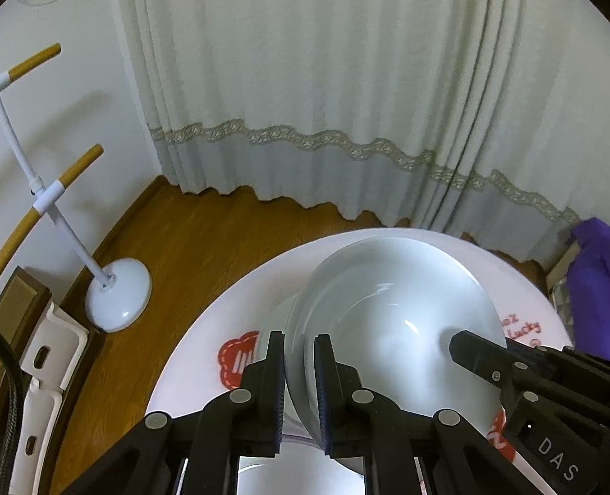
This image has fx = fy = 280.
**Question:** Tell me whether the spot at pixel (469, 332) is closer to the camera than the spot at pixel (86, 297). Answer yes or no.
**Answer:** Yes

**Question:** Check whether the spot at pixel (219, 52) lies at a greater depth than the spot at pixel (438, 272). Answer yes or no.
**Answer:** Yes

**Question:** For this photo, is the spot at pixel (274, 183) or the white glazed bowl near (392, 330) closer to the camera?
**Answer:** The white glazed bowl near (392, 330)

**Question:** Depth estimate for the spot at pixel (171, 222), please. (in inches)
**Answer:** Around 53.5 in

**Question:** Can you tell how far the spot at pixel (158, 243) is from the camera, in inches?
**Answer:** Around 49.8 in

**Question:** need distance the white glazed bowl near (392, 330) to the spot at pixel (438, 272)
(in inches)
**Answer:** Around 1.7 in

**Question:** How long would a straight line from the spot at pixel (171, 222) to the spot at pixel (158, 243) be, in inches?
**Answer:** Around 5.8 in

